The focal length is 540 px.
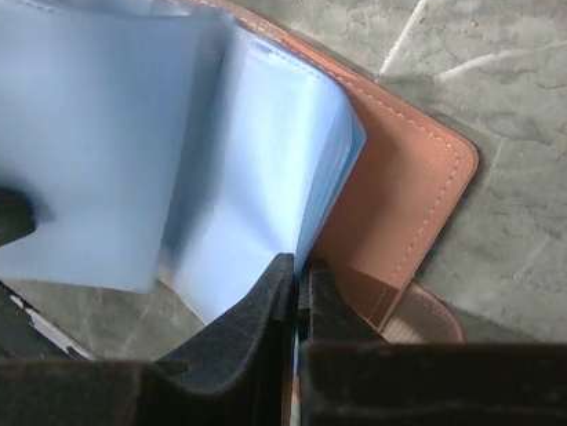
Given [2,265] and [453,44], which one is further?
[2,265]

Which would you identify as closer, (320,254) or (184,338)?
(320,254)

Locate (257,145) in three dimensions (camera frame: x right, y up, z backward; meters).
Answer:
(-0.007, 0.018, -0.148)

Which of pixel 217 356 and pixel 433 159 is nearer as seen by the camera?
pixel 217 356

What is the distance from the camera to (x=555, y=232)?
114 millimetres

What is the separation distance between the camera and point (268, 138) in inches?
5.72

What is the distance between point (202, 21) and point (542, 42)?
0.275 feet

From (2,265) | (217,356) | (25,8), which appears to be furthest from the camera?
(2,265)

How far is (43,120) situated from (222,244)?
60 millimetres

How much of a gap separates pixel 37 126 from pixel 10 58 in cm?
1.9

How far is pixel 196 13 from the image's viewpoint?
145 mm

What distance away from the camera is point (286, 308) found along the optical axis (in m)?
0.110

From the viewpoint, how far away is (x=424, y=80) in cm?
12.1

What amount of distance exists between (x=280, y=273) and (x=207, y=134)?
52 millimetres

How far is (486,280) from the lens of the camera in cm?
12.8

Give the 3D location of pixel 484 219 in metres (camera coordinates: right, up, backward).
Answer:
(0.047, -0.002, -0.123)

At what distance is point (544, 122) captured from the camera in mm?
108

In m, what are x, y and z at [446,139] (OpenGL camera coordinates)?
(0.037, 0.017, -0.121)

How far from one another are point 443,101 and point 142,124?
0.082 meters

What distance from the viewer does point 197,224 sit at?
17.3cm

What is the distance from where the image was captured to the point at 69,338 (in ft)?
0.888

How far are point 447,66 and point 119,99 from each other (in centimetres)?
8.7

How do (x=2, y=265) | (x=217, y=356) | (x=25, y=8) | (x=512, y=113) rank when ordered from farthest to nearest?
(x=2, y=265)
(x=25, y=8)
(x=512, y=113)
(x=217, y=356)
